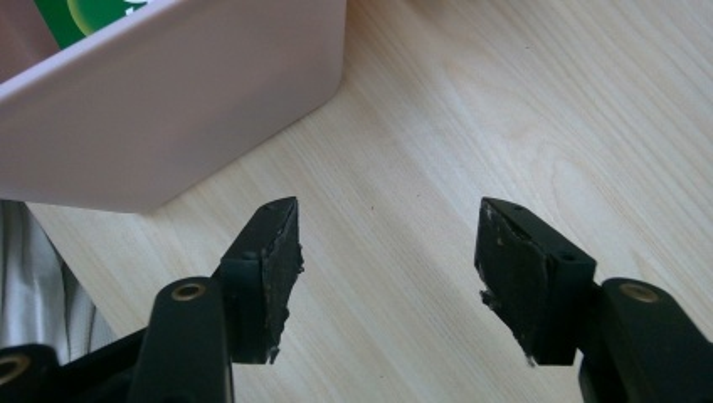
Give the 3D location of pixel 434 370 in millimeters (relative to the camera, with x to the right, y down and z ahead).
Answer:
(43, 92, 198)

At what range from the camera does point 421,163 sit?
211mm

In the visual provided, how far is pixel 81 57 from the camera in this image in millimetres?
81

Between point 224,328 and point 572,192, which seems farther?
point 572,192

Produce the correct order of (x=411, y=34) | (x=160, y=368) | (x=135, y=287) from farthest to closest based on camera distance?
(x=411, y=34), (x=135, y=287), (x=160, y=368)

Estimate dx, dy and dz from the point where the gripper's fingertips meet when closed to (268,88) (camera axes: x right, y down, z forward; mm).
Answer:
(-45, -53, 38)

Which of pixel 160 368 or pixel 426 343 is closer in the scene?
pixel 160 368

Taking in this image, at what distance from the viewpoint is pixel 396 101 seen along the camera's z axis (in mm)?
215

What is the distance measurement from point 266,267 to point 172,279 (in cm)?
15.2

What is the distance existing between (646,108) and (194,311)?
27.1 centimetres

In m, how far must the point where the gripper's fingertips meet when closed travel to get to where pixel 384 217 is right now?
0.094

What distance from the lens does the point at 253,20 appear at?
4.19 inches

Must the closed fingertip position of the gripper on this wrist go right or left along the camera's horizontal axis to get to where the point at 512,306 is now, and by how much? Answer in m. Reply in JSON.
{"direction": "right", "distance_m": 0.027}

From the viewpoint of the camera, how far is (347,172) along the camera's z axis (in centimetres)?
20.8

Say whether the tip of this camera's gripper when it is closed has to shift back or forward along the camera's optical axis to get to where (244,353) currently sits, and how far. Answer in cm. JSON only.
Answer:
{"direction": "back", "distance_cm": 3.8}

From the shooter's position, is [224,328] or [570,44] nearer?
[224,328]

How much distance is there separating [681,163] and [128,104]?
0.938ft

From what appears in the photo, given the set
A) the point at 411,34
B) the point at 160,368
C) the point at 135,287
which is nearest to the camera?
the point at 160,368

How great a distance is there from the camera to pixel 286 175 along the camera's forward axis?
0.678ft

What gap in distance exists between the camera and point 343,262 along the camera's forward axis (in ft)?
0.664

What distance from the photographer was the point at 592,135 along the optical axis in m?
0.218

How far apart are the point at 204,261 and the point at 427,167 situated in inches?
5.33

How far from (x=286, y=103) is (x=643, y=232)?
215 mm

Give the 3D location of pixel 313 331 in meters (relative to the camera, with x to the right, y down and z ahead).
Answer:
(-0.023, 0.071, 0.197)

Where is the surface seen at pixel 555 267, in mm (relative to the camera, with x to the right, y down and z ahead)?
(38, 13, 70)

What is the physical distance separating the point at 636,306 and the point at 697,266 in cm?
21.2

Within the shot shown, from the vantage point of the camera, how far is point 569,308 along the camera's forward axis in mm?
71
